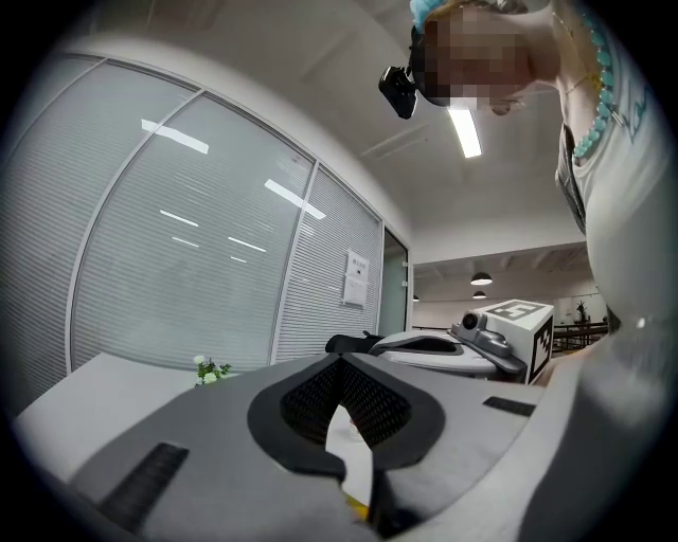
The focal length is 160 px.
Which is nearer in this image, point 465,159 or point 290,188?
point 290,188

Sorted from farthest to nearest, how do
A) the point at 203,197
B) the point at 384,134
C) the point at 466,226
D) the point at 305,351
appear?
the point at 466,226 > the point at 384,134 > the point at 305,351 > the point at 203,197

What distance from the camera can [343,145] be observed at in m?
1.60

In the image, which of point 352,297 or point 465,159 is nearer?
point 352,297

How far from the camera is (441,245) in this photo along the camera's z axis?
7.894 ft

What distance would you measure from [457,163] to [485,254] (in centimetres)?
157.3

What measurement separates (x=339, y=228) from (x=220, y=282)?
1.02 meters

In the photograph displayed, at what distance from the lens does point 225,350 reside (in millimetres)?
679

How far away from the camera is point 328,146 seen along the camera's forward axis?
1.42 metres

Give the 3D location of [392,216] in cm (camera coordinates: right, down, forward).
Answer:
(78.4, -82.7, 223.7)

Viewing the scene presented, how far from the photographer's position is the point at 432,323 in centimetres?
511.0

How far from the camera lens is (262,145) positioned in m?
0.92

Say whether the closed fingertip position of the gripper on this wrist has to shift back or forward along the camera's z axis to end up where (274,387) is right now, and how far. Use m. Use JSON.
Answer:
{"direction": "back", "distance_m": 0.047}

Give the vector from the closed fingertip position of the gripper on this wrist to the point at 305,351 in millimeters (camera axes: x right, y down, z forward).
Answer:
(-241, 497, 911)

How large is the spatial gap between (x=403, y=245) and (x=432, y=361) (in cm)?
258.5

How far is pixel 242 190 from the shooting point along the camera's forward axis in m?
0.82

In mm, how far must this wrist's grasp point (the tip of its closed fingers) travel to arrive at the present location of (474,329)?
136

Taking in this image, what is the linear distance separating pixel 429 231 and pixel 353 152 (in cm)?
185.2

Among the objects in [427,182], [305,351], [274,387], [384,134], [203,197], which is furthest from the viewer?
[427,182]

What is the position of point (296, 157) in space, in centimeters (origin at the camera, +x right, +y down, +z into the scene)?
(-35.8, -94.9, 112.9)

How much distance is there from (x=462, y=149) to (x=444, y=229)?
1.36 m

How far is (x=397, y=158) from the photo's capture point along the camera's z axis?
2186 mm

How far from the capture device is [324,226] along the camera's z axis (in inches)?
50.38

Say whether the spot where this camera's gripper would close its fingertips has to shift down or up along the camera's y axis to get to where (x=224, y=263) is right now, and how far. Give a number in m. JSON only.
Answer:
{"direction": "up", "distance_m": 0.101}

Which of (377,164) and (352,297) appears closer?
(352,297)

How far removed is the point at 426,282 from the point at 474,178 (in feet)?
13.01

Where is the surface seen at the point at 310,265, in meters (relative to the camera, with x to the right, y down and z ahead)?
(-0.207, -0.050, 1.144)
